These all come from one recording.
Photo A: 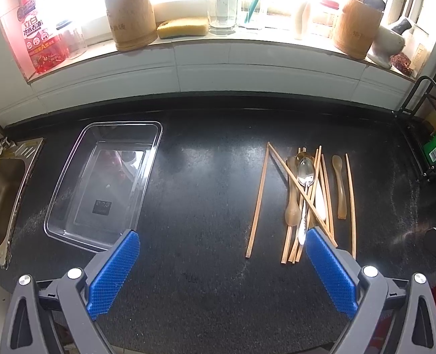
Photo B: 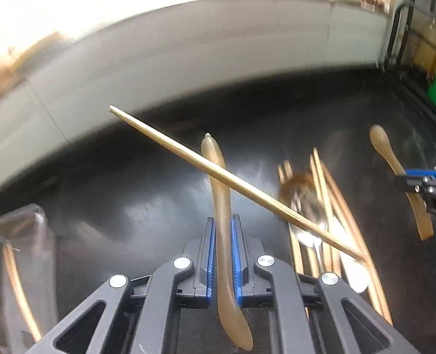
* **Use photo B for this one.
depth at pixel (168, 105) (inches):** 10.1
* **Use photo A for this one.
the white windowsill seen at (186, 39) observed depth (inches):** 13.2
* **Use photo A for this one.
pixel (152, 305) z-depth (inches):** 10.5
